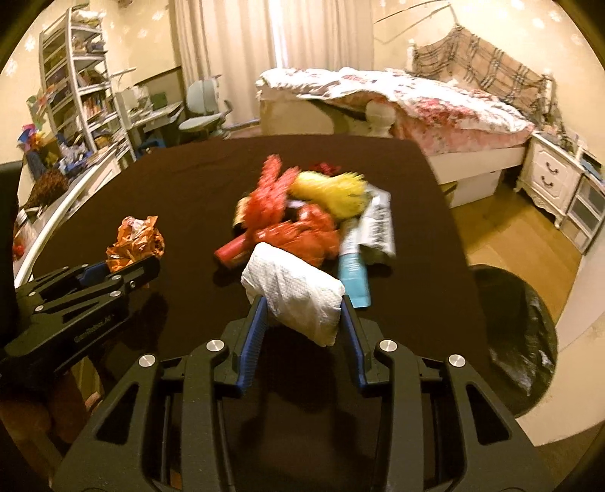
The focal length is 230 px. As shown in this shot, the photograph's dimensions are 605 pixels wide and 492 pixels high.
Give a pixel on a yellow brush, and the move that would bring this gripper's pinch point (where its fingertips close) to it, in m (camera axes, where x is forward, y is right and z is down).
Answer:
[333,193], offset (0.078, 0.026, -0.083)

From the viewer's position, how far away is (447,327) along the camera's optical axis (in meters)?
0.144

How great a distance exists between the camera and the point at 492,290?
1.016ft

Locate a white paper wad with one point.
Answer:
(295, 291)

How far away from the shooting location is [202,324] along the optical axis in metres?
0.169

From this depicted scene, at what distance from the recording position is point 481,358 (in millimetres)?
119

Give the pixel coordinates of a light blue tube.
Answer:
(354, 276)

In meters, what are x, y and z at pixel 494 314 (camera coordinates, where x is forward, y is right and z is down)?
(0.304, 0.350, 0.127)

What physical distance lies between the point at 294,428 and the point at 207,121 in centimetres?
234.4

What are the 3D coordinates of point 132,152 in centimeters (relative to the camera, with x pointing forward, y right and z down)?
(141.5, -139.9, -75.5)

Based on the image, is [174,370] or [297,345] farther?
[297,345]

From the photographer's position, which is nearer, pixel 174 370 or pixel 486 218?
pixel 174 370

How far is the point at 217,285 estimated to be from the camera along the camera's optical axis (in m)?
0.196

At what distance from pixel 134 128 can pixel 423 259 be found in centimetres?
215.8

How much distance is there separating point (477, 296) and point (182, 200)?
0.382 meters

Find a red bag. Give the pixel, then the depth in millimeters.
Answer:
(299,237), 175 millimeters

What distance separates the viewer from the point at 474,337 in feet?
0.433

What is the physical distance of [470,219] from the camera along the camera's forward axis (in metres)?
1.071

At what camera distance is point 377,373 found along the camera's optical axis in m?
0.065

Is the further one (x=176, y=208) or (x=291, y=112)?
(x=291, y=112)

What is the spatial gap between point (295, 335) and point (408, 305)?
8.9cm
